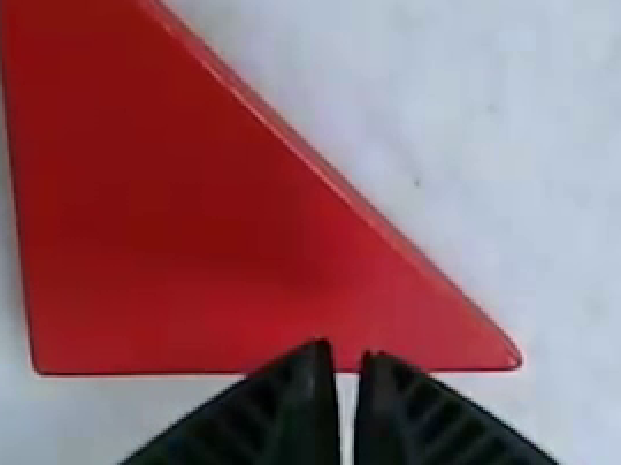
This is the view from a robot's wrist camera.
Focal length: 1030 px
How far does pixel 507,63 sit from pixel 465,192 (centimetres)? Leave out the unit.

1.8

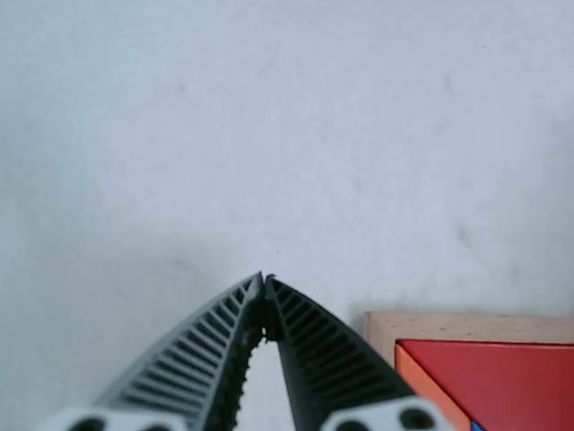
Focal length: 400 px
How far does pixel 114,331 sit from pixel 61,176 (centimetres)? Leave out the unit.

6.8

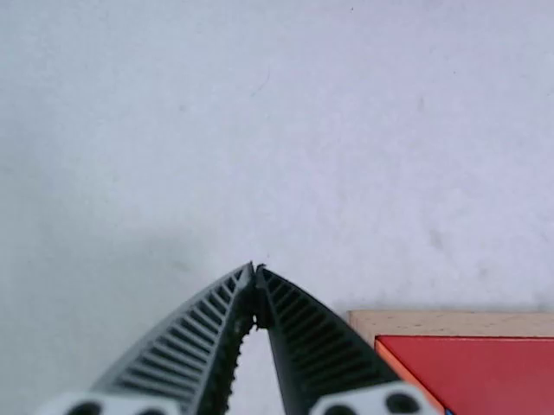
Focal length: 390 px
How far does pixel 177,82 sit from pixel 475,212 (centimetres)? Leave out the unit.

15.7

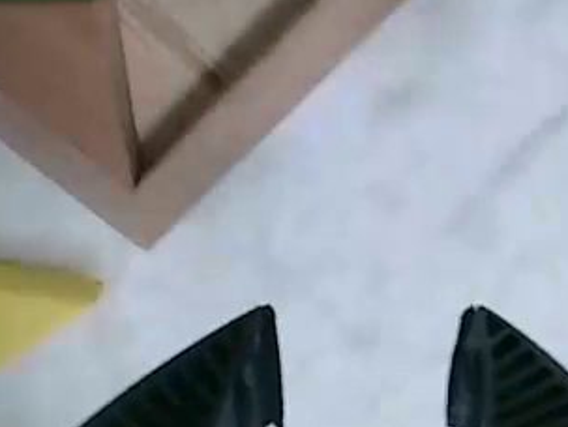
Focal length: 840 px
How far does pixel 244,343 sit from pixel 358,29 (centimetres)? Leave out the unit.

5.7

